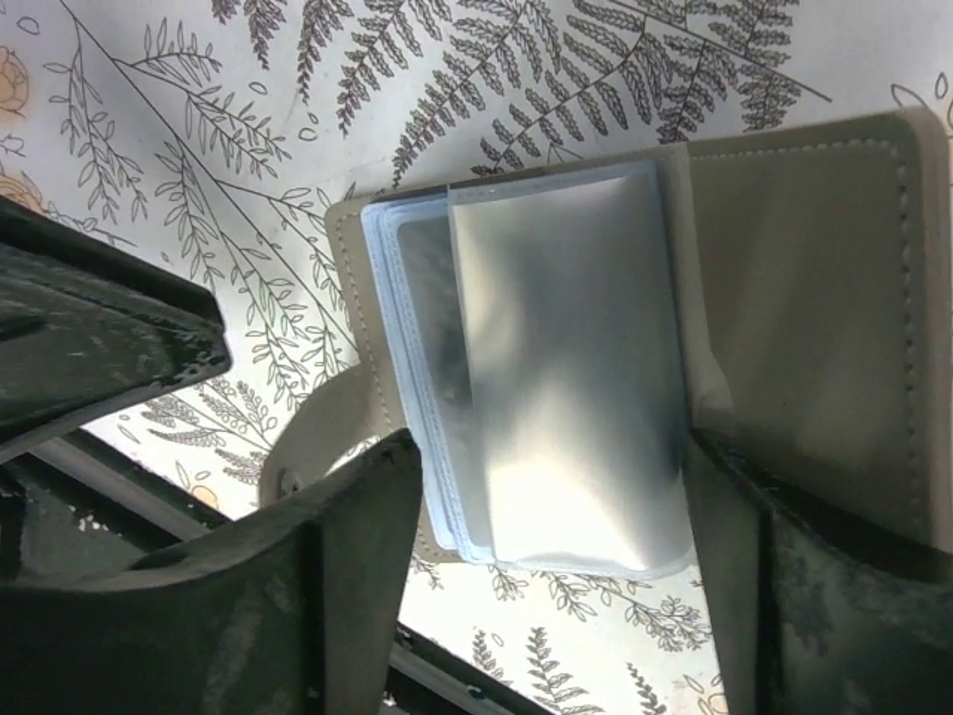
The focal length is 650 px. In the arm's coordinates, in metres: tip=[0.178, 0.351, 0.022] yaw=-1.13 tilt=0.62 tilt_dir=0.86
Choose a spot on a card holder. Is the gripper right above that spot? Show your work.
Card holder: at (806, 209)
Going straight down, the gripper lands at: (552, 444)
Offset right in the picture ≈ 0.048 m
Offset up in the picture ≈ 0.056 m
Picture right, in the arm's axes = (cos(yaw), sin(yaw)) = (cos(-1.13), sin(-1.13)) = (0.427, -0.904)
Picture up, in the arm's axes = (-sin(yaw), cos(yaw)) = (0.904, 0.427)
Move = offset right · picture right + offset up · picture up = 0.048 · (0.427, -0.904) + 0.056 · (0.904, 0.427) = (0.071, -0.019) m
Target = tip + move = (0.178, 0.351) + (0.071, -0.019) = (0.249, 0.332) m
Distance to move = √(0.071² + (-0.019)²) = 0.073 m
Lined up (within 0.02 m)? 0.073 ≥ 0.02, so no
